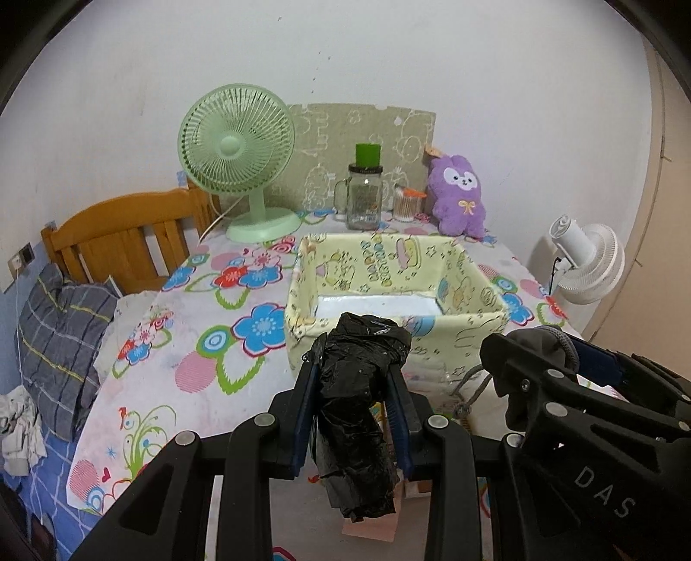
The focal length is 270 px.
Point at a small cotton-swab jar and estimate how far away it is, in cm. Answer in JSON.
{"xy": [406, 205], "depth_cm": 59.7}
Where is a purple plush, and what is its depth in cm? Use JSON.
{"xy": [460, 194], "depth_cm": 53.9}
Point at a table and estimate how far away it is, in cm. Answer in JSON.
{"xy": [207, 327], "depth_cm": 32.5}
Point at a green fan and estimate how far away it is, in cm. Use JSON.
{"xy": [237, 146], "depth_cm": 35.9}
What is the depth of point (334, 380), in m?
0.11
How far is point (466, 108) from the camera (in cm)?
50.4
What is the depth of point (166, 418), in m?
0.21
